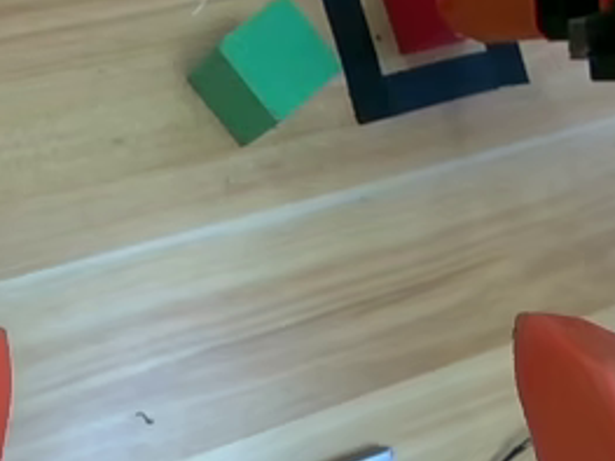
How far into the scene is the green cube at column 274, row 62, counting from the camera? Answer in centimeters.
Roughly 37 cm from the viewpoint.
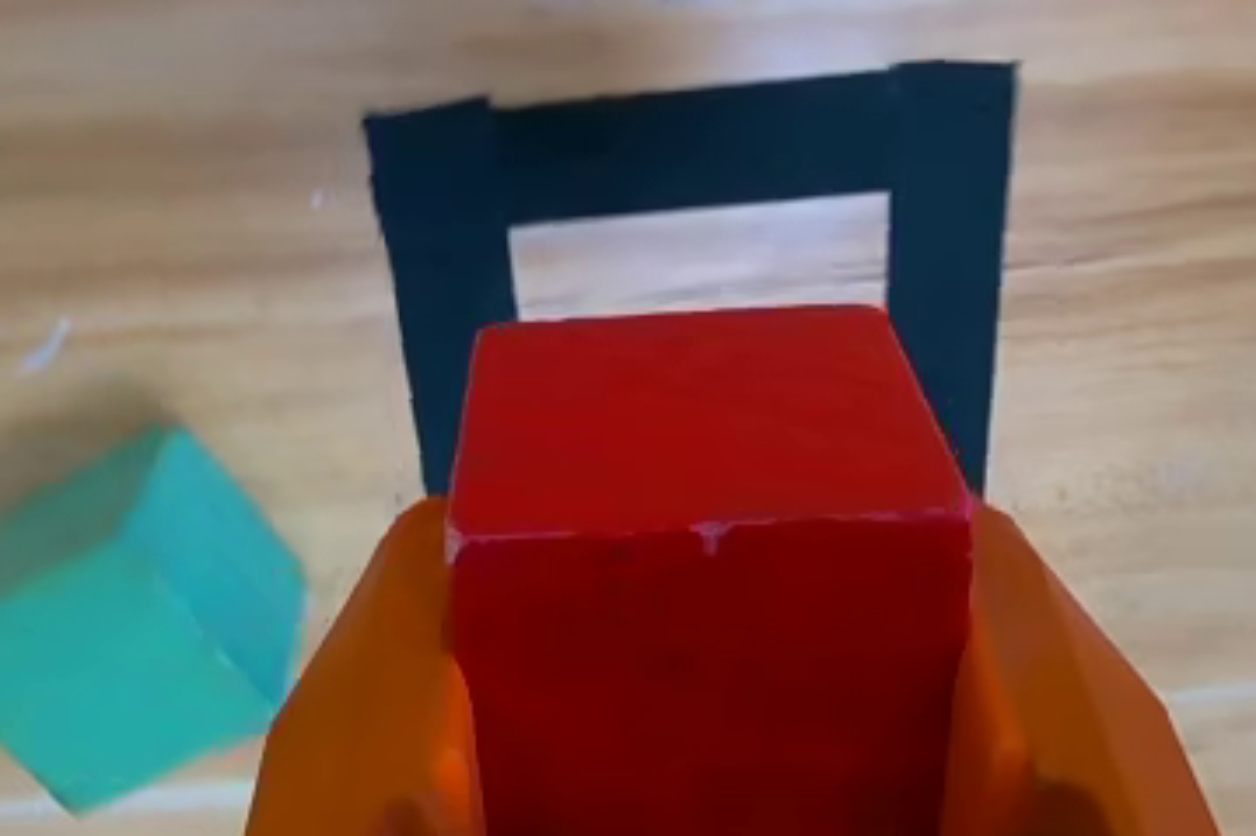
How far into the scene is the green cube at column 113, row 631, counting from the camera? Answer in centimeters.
Roughly 21 cm from the viewpoint.
